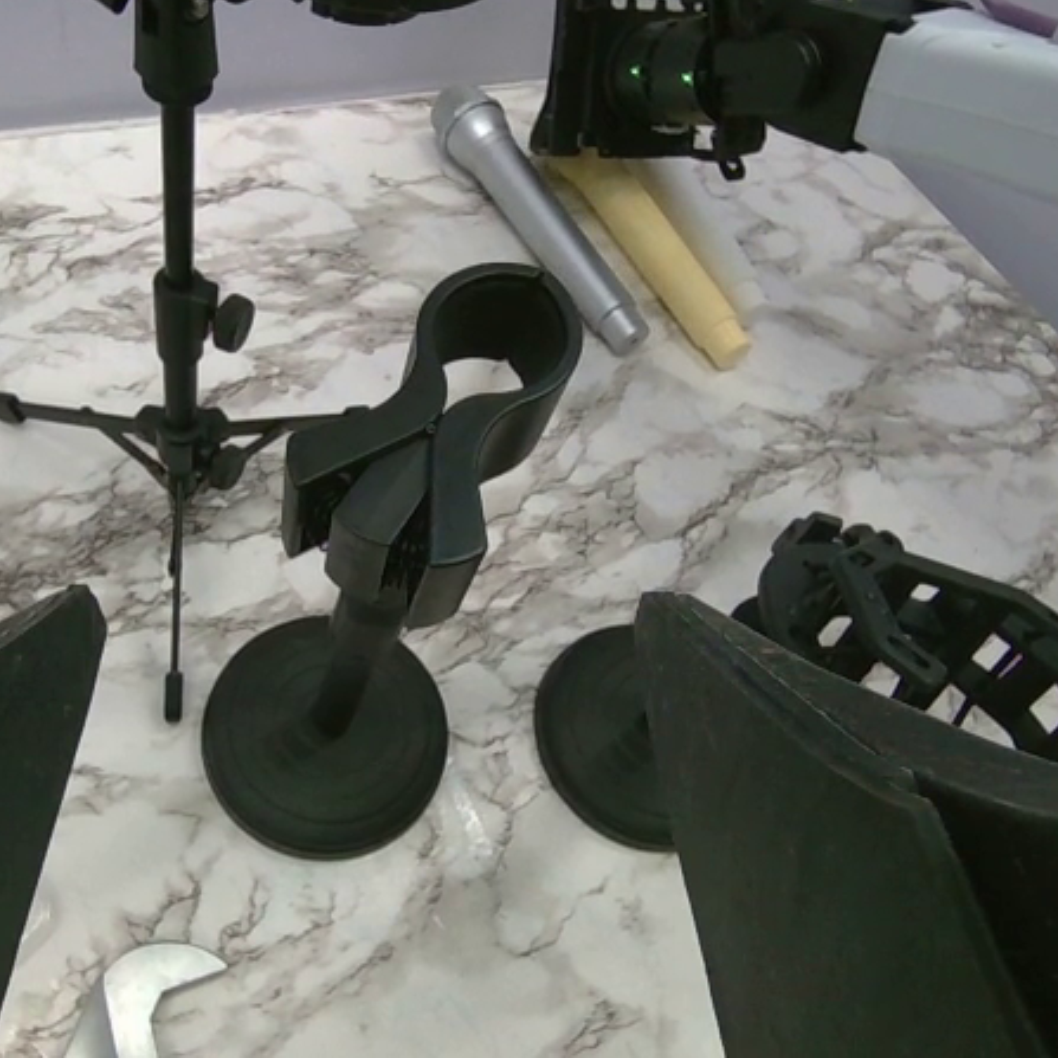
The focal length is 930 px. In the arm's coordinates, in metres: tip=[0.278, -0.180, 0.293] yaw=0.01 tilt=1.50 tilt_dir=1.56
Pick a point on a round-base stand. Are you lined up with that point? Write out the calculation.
Round-base stand: at (315, 796)
Going straight down, the gripper lands at: (261, 942)
Gap right in the picture: about 0.018 m
Gap up in the picture: about 0.054 m
Picture right, in the arm's axes = (cos(yaw), sin(yaw)) = (cos(0.01), sin(0.01)) = (1.000, 0.010)
Picture up, in the arm's axes = (-sin(yaw), cos(yaw)) = (-0.010, 1.000)
Move = gap right * picture right + gap up * picture up = 0.018 * (1.000, 0.010) + 0.054 * (-0.010, 1.000) = (0.017, 0.054) m
Target = tip + move = (0.278, -0.180) + (0.017, 0.054) = (0.295, -0.126) m
Length of the move = sqrt(0.017^2 + 0.054^2) = 0.057 m
Lined up (within 0.02 m)? 0.057 >= 0.02, so no
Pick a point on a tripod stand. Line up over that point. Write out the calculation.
Tripod stand: at (195, 436)
Going straight down, the gripper lands at: (261, 942)
Gap right in the picture: about -0.050 m
Gap up in the picture: about 0.191 m
Picture right, in the arm's axes = (cos(yaw), sin(yaw)) = (cos(0.01), sin(0.01)) = (1.000, 0.010)
Picture up, in the arm's axes = (-sin(yaw), cos(yaw)) = (-0.010, 1.000)
Move = gap right * picture right + gap up * picture up = -0.050 * (1.000, 0.010) + 0.191 * (-0.010, 1.000) = (-0.052, 0.191) m
Target = tip + move = (0.278, -0.180) + (-0.052, 0.191) = (0.226, 0.011) m
Length of the move = sqrt((-0.052)^2 + 0.191^2) = 0.198 m
Lined up already (within 0.02 m)? 0.198 >= 0.02, so no
